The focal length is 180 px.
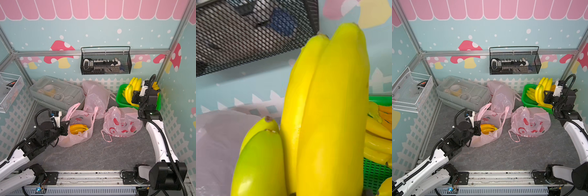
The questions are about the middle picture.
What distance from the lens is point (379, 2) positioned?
357mm

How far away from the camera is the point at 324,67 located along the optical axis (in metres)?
0.084

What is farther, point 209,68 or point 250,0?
point 209,68

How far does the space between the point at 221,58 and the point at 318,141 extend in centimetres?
26.6

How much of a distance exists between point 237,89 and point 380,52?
0.421 m

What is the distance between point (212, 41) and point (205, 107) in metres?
0.401

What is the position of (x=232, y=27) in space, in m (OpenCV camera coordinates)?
(-0.080, -0.090, 0.269)

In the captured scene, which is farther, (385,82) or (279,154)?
(385,82)

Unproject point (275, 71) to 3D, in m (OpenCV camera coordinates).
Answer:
(-0.046, -0.068, 0.509)

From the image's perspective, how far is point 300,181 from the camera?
81 millimetres

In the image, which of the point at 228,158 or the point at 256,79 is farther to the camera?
the point at 256,79

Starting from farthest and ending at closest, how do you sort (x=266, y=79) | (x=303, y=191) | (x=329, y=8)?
(x=266, y=79) → (x=329, y=8) → (x=303, y=191)

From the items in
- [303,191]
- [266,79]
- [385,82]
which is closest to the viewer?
[303,191]

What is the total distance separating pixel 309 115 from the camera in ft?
0.273

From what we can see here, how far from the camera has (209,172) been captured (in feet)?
1.070

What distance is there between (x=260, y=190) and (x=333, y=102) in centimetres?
5.8

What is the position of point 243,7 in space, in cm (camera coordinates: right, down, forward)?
(-6.1, -10.7, 24.7)

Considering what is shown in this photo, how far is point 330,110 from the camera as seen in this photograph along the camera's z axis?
0.078 meters

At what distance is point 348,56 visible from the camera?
8.2 centimetres

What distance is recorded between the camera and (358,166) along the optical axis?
80 mm

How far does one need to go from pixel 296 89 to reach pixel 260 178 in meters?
0.048

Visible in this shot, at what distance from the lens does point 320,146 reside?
7.7 cm

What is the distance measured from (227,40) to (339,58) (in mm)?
237
